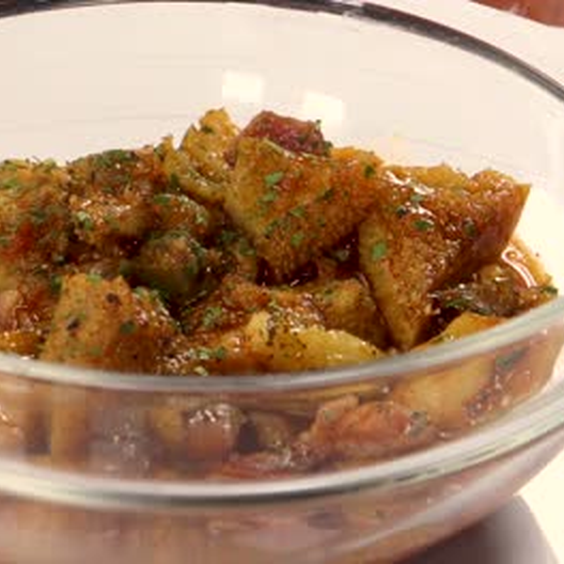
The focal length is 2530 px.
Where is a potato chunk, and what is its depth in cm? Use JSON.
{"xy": [432, 238], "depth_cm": 47.4}
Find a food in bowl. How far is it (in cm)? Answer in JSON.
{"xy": [216, 302], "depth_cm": 46.9}
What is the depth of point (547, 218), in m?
0.54
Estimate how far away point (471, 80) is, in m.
0.56
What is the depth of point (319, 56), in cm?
58.3
